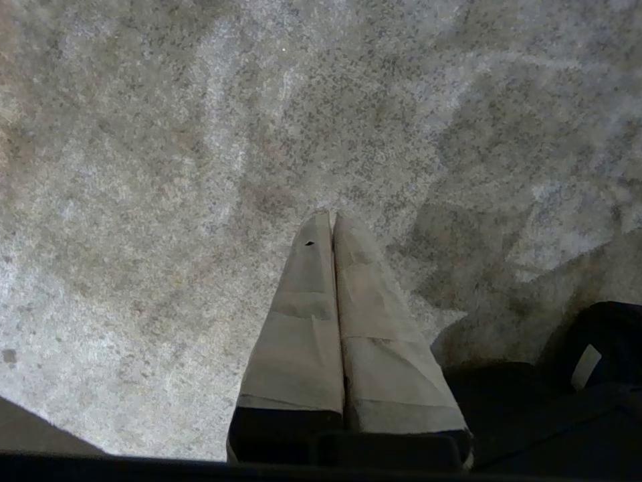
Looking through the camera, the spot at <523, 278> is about 47.0 centimeters away.
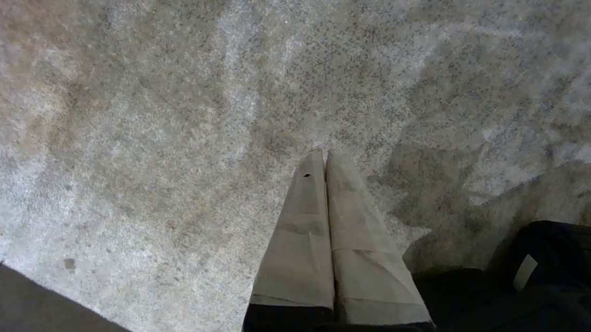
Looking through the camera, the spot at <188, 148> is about 43.9 centimeters away.
